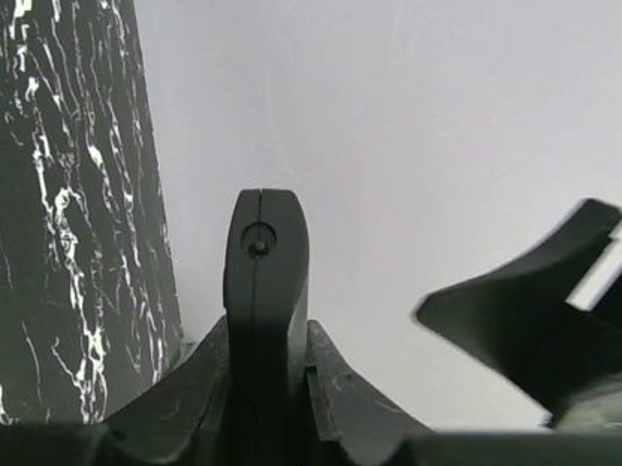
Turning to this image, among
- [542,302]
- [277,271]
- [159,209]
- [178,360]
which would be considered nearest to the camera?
[277,271]

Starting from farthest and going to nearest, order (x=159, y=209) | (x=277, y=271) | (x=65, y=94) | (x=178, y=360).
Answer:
(x=178, y=360), (x=159, y=209), (x=65, y=94), (x=277, y=271)

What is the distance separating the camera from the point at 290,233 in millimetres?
96

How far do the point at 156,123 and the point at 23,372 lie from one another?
0.403 metres

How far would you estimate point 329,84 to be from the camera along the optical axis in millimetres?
694

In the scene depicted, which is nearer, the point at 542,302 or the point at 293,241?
the point at 293,241

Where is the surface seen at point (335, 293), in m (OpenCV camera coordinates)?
(0.031, 0.078, 0.753)

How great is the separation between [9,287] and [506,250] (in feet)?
1.934

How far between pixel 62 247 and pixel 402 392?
0.531m

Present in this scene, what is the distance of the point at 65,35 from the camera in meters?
0.426

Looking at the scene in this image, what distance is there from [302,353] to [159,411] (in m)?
0.027

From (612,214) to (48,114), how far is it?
347mm

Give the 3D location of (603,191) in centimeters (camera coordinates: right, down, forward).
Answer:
(35.1, -4.9, 72.3)

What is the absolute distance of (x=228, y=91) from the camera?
27.27 inches

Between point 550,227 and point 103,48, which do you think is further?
point 550,227

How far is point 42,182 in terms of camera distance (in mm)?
371

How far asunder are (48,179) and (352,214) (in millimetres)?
416

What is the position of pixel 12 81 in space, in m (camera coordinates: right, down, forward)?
(-0.181, -0.092, 0.344)

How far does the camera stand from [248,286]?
0.295ft

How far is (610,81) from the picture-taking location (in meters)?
0.694

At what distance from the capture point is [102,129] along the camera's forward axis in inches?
19.10

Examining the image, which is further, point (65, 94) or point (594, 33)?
point (594, 33)

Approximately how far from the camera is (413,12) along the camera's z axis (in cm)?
67.9
